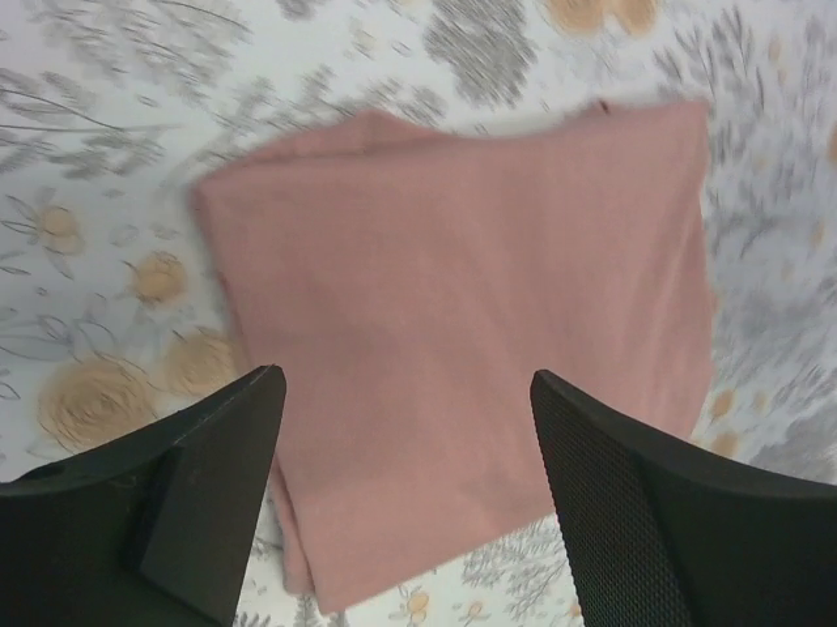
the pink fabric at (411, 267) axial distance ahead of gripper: 8.1 centimetres
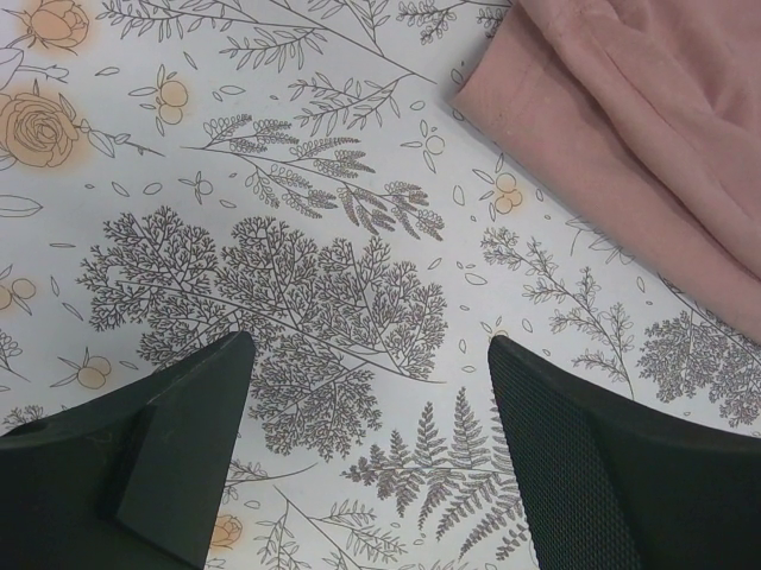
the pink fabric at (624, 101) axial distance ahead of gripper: 11.0 centimetres
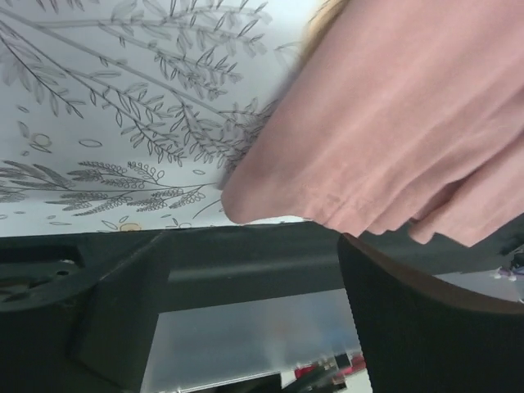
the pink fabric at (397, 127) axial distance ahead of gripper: 4.5 centimetres
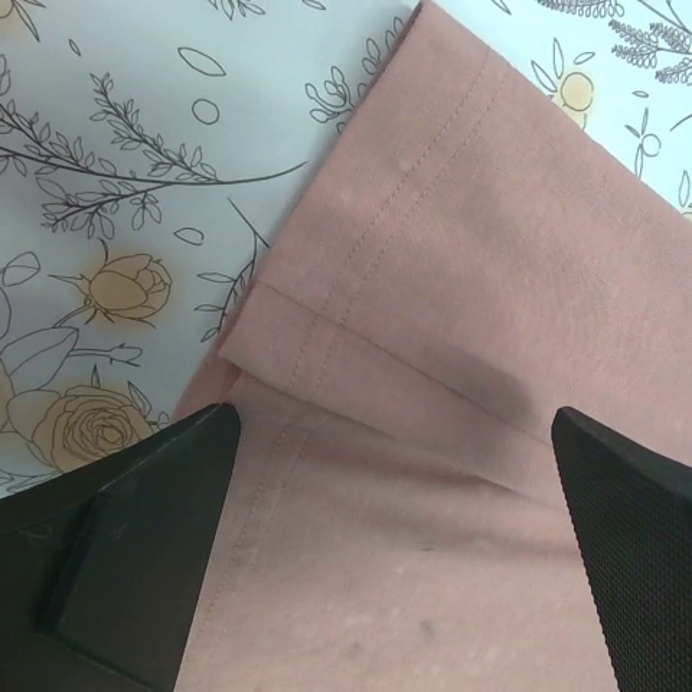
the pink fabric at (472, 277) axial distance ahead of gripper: 3.4 centimetres
